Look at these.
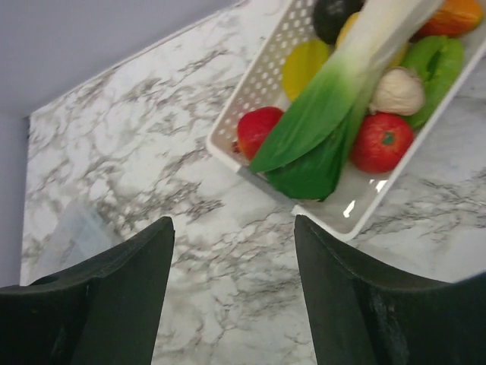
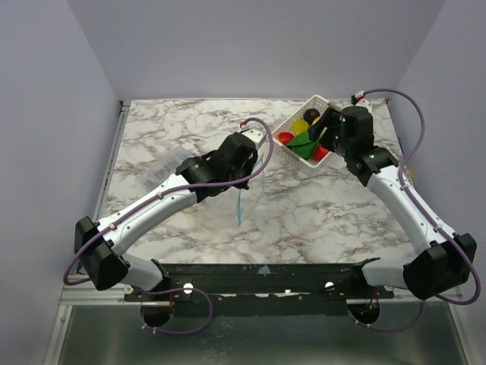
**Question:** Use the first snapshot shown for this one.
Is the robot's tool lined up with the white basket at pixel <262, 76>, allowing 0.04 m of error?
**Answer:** no

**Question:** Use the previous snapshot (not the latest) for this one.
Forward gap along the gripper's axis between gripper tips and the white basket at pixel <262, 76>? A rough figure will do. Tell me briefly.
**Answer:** 0.27 m.

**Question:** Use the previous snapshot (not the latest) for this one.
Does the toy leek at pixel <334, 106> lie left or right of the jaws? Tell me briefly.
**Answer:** From what I can see, right.

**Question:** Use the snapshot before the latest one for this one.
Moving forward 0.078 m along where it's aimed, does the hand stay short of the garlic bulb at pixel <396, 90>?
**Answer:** yes

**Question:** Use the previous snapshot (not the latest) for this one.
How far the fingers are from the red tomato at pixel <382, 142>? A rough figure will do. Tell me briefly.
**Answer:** 0.21 m away.

